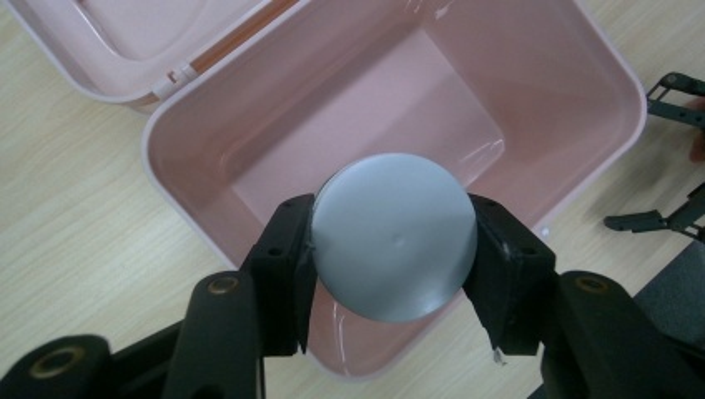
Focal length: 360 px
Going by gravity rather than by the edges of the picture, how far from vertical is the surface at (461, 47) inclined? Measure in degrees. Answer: Approximately 7°.
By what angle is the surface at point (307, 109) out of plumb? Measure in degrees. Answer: Approximately 89°.
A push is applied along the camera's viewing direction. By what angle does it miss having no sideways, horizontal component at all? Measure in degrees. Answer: Approximately 8°.
